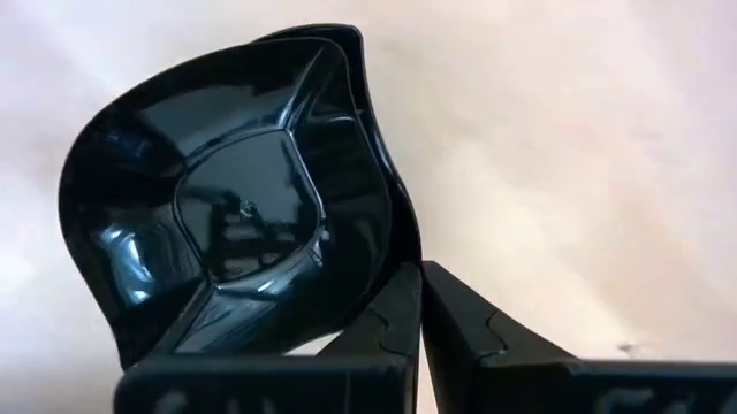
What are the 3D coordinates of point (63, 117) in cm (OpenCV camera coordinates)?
(-11.7, -3.5, 14.0)

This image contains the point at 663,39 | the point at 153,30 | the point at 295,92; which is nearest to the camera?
the point at 295,92

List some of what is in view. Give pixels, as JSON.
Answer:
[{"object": "wavy-edged mini plate", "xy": [236, 207]}]

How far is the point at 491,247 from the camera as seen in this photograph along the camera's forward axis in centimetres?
17.6

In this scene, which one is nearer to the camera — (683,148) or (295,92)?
(295,92)

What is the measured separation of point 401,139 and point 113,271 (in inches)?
4.57

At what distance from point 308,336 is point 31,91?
0.448 feet

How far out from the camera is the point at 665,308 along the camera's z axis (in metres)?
0.199

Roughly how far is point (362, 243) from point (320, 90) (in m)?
0.051

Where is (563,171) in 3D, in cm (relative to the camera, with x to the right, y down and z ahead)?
(9.0, -1.8, 17.4)

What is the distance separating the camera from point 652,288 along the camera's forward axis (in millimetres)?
195

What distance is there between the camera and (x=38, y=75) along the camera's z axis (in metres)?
0.136

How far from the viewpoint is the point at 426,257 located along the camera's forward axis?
0.172 metres

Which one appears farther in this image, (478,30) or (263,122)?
(478,30)

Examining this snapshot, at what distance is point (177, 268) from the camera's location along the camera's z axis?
121 millimetres

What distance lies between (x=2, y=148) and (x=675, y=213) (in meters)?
0.299

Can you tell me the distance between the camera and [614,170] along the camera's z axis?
0.585 feet

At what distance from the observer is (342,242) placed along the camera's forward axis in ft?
0.399
